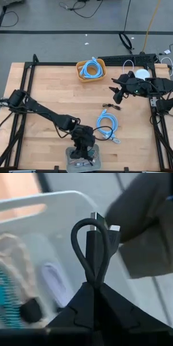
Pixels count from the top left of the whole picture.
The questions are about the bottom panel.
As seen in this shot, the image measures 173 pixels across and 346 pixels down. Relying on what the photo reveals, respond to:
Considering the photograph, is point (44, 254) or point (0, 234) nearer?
point (0, 234)

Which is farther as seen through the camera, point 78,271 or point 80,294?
point 78,271

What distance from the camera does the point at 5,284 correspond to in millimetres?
162

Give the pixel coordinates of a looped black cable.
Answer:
(92,246)

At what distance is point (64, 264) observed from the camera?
21.9cm

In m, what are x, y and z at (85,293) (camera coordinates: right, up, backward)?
(-0.001, -0.016, -0.090)

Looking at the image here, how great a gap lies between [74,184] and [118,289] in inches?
60.63

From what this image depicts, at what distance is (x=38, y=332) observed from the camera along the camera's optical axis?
3.6 cm

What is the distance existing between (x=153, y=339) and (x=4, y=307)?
152 mm

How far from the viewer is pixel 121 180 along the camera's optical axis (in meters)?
2.105

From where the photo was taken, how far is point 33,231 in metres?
0.201

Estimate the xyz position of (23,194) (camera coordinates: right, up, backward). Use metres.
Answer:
(-0.078, 0.080, -0.222)

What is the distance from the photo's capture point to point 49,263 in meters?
0.205

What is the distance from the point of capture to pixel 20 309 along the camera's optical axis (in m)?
0.169

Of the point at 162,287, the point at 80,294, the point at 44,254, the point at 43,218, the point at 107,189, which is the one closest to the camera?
the point at 80,294

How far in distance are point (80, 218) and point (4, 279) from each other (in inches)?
3.69

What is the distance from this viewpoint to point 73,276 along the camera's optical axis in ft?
0.710

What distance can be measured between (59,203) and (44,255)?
0.069 m
